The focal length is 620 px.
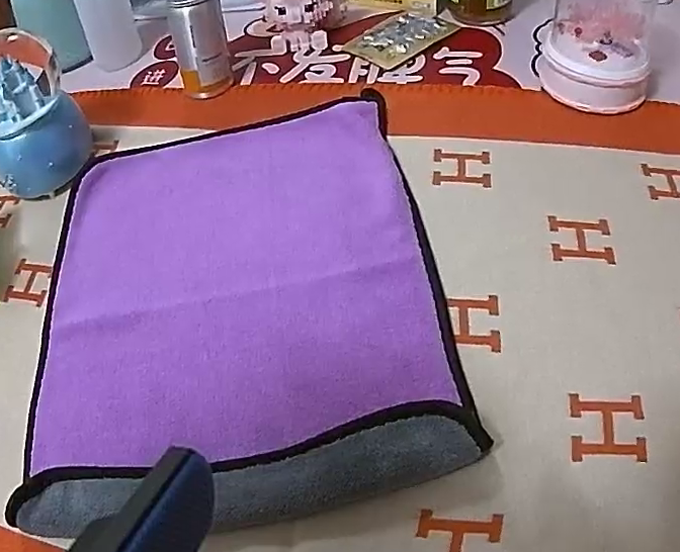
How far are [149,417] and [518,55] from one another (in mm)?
488

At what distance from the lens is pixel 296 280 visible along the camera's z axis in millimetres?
431

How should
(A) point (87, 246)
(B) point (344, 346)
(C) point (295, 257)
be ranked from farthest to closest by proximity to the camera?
(A) point (87, 246)
(C) point (295, 257)
(B) point (344, 346)

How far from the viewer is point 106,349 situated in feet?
1.363

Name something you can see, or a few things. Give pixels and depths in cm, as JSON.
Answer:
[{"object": "towel", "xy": [248, 289], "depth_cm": 43.3}, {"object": "can", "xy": [199, 35], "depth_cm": 54.8}]

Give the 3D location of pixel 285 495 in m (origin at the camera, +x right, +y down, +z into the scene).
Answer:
(-0.033, 0.120, 0.326)

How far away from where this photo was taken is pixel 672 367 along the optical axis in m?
0.353

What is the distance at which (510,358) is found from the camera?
376 mm

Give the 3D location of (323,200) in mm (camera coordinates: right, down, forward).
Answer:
(-13, -58, 475)

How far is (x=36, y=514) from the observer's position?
32.3 centimetres

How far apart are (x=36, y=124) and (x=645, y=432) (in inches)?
20.93

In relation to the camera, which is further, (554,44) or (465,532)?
(554,44)

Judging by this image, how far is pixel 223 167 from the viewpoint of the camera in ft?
1.690

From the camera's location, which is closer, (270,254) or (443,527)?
(443,527)

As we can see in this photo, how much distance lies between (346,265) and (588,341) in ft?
0.567

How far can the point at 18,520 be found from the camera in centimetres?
32.0

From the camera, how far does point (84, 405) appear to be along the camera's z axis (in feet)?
1.276

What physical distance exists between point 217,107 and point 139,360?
0.926ft
